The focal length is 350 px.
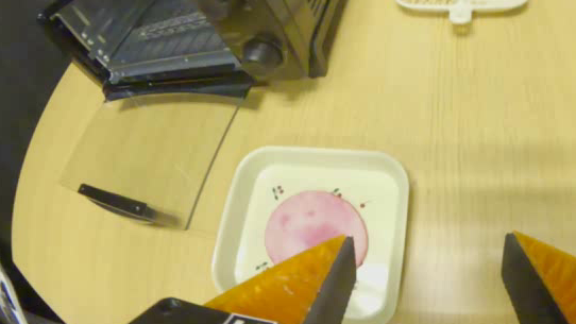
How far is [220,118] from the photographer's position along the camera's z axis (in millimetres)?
377

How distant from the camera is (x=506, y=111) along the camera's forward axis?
229 millimetres

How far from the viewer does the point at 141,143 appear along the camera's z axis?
1.417ft

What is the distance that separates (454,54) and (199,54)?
0.911 ft

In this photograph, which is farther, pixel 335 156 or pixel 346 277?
pixel 335 156

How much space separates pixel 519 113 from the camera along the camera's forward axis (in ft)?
0.730

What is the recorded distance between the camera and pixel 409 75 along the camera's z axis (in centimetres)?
28.8

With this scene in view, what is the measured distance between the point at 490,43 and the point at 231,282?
34.5 centimetres

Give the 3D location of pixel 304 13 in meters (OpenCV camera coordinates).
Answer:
(0.007, -0.150, 0.283)

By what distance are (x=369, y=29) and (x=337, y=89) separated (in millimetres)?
95

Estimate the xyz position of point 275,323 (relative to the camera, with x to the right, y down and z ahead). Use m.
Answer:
(-0.008, 0.052, 0.089)

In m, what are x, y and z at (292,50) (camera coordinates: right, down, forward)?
(0.000, -0.106, 0.280)

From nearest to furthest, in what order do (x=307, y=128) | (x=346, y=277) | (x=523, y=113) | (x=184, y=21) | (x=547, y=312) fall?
(x=547, y=312) < (x=346, y=277) < (x=523, y=113) < (x=307, y=128) < (x=184, y=21)

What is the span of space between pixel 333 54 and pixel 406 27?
0.086 m

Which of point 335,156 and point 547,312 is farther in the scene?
point 335,156

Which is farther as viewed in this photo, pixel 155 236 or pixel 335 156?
pixel 155 236

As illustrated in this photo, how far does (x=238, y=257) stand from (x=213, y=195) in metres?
0.076

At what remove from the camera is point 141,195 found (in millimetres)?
387

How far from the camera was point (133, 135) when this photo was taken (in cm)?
45.2

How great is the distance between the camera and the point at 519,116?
22.2 cm

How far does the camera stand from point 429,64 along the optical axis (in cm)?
28.3

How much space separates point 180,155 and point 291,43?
19.8cm

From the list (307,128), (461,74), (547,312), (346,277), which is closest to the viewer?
(547,312)
